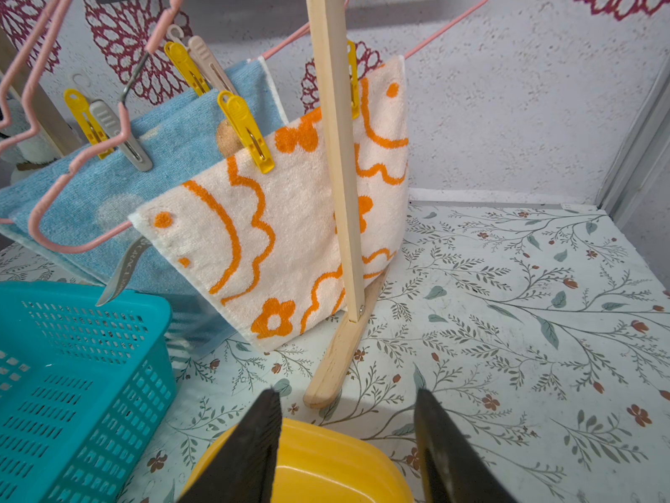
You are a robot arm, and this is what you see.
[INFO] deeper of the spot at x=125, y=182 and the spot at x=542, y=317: The spot at x=542, y=317
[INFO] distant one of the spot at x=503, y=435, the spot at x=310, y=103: The spot at x=310, y=103
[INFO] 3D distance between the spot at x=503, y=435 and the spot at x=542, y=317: 147 millimeters
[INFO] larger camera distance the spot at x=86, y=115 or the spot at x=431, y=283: The spot at x=431, y=283
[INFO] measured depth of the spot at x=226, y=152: 292 millimeters
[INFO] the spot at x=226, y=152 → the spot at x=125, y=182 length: 94 millimeters
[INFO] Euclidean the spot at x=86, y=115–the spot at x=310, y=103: 352 millimeters
